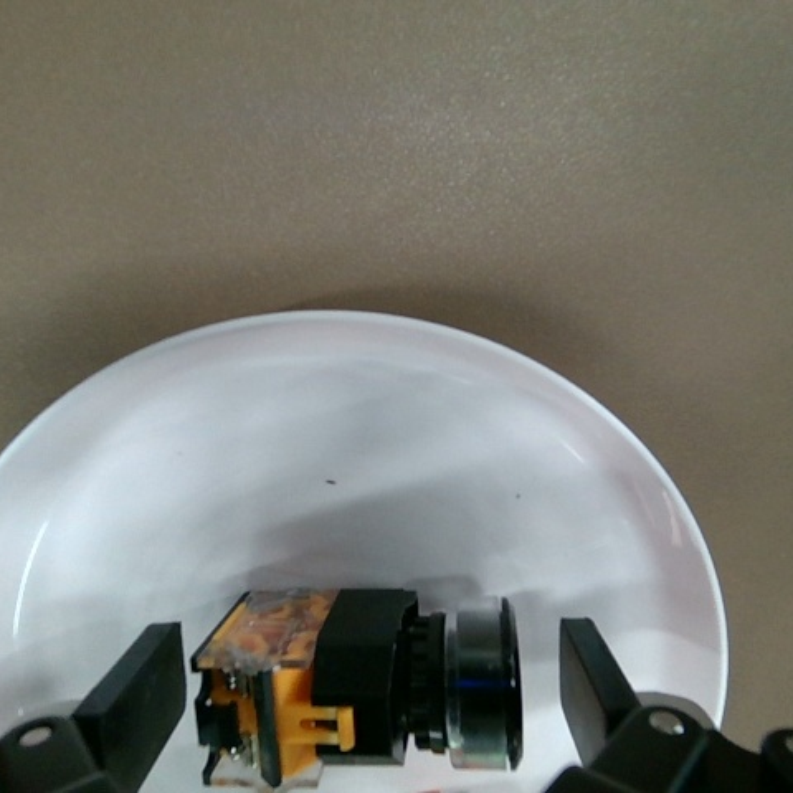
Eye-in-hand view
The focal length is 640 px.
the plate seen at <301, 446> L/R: left
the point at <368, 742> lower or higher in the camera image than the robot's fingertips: lower
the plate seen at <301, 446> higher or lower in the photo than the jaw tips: higher
